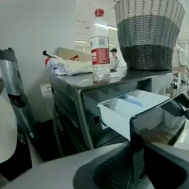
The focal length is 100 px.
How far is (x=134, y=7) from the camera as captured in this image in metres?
0.36

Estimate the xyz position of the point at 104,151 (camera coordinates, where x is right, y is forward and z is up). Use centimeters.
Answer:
(0.7, 9.1, -5.6)

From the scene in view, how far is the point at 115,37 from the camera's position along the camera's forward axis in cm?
445.3

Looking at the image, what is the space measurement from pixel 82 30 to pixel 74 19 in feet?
10.43

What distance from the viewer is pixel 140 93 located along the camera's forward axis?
25.4 centimetres

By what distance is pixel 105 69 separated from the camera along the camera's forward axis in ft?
1.10

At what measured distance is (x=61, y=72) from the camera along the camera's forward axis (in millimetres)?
407

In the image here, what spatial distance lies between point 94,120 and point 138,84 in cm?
15.8

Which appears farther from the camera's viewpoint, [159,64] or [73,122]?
[159,64]

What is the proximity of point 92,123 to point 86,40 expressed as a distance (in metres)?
5.30

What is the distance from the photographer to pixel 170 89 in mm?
346

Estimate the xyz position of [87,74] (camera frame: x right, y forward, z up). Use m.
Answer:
(-0.026, 0.372, 0.072)

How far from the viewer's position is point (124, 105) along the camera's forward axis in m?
0.22

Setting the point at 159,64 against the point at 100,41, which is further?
the point at 159,64

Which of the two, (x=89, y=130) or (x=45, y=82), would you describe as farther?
(x=45, y=82)

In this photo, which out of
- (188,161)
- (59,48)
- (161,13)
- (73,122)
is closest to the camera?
(188,161)

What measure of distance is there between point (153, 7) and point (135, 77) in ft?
1.31

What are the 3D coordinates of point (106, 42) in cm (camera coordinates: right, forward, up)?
(3.1, 30.8, 17.2)

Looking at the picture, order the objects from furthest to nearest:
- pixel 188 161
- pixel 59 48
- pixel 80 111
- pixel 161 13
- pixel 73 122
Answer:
pixel 59 48 → pixel 161 13 → pixel 73 122 → pixel 80 111 → pixel 188 161

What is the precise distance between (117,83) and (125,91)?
0.04 meters

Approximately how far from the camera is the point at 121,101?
0.23 metres

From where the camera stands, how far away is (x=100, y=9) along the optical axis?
0.28m

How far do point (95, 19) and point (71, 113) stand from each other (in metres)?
0.30
